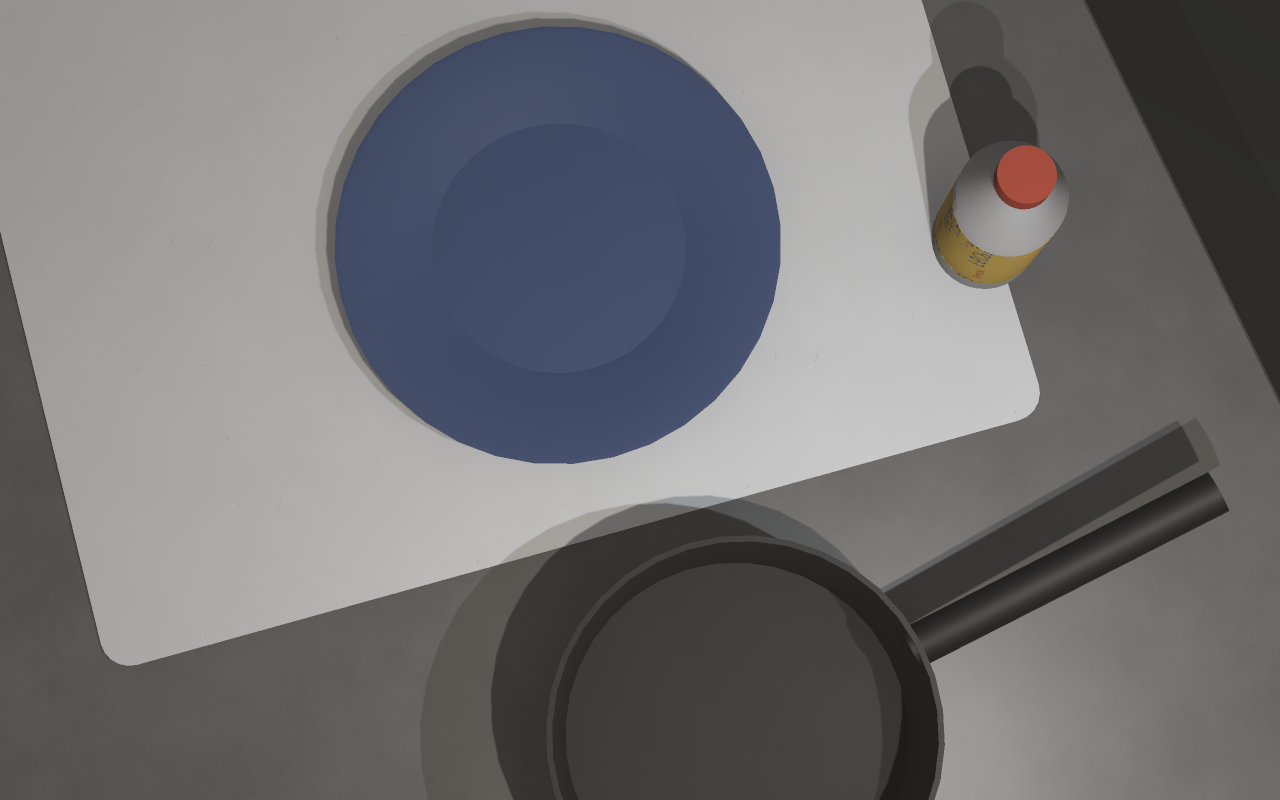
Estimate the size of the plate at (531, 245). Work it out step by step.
True size ≈ 24.8 cm
Opposite edges: (335, 245), (780, 245)
Size in pixels = 780 - 335 = 445 px
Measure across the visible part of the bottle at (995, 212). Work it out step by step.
True size ≈ 5.6 cm
Opposite edges: (952, 187), (1046, 243)
Size in pixels = √((1046 - 952)² + (243 - 187)²) = 109 px
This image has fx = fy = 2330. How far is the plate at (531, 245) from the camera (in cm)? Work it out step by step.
Depth = focal length · true size / size in pixels = 2330 · 24.8 / 445 = 129.9 cm
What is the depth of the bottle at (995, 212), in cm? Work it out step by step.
Depth = focal length · true size / size in pixels = 2330 · 5.6 / 109 = 119.7 cm
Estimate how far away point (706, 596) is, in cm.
128.9
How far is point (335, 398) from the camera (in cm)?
130.8
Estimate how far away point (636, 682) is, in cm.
128.3
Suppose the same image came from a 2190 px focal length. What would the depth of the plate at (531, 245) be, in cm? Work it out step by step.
Depth = focal length · true size / size in pixels = 2190 · 24.8 / 445 = 122.0 cm
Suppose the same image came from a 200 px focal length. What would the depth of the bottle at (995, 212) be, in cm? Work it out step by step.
Depth = focal length · true size / size in pixels = 200 · 5.6 / 109 = 10.3 cm
